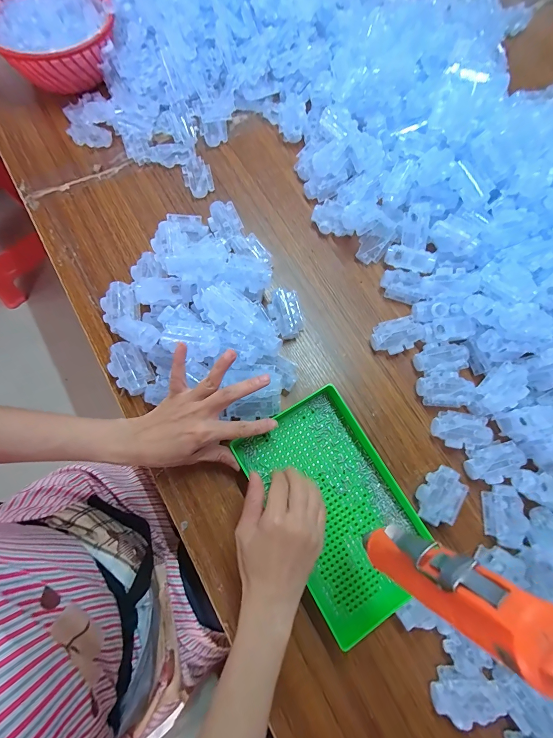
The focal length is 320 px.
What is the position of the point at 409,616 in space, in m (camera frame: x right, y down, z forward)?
(0.148, 0.275, 0.353)

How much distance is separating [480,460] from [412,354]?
15.9 centimetres

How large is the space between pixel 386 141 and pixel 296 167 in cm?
14.2

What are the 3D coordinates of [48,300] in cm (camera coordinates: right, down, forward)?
(-82.0, -24.6, 114.2)

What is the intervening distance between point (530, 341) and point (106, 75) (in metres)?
0.752

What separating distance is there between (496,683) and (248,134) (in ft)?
2.664

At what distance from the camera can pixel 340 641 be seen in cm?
32.7

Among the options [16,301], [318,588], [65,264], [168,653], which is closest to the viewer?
[318,588]

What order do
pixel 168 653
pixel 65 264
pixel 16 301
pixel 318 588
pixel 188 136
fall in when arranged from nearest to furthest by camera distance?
1. pixel 318 588
2. pixel 168 653
3. pixel 65 264
4. pixel 188 136
5. pixel 16 301

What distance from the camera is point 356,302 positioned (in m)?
0.476

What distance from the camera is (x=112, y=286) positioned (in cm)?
42.9

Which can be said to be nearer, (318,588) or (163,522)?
(318,588)

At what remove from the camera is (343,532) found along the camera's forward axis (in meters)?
0.379

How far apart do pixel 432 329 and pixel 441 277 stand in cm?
7.0

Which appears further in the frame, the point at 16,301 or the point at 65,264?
the point at 16,301

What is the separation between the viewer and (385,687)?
0.352m

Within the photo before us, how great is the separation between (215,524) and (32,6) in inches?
32.03

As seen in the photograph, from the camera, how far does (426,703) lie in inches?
13.64

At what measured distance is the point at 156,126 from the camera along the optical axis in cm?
51.7

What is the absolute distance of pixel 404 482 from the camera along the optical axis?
0.407 metres

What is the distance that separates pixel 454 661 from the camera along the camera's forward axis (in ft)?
1.131

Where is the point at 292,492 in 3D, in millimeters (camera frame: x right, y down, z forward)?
(17, 129, 332)

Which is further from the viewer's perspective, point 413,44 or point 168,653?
point 413,44
